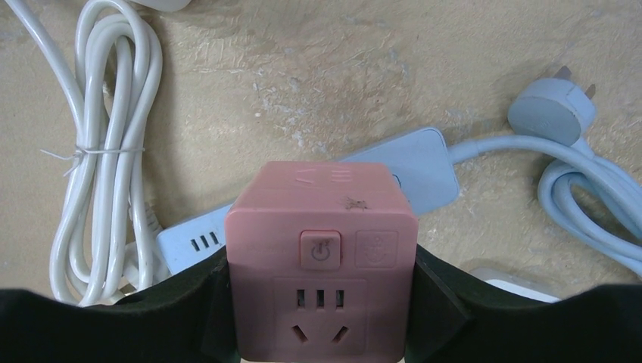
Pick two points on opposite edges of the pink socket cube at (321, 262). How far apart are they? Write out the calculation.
Physical span ≈ 5.6 cm
Edges: (229, 262), (413, 262)
Span in pixels = 413 - 229 = 184 px
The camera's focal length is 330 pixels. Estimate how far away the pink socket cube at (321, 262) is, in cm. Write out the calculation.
Distance = focal length × physical span / span in pixels = 330 × 5.6 / 184 = 10.0 cm
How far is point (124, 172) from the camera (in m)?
0.180
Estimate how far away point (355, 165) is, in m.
0.148
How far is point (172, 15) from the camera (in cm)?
18.8
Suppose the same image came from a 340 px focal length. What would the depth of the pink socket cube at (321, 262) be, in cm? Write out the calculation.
Distance = focal length × physical span / span in pixels = 340 × 5.6 / 184 = 10.3 cm
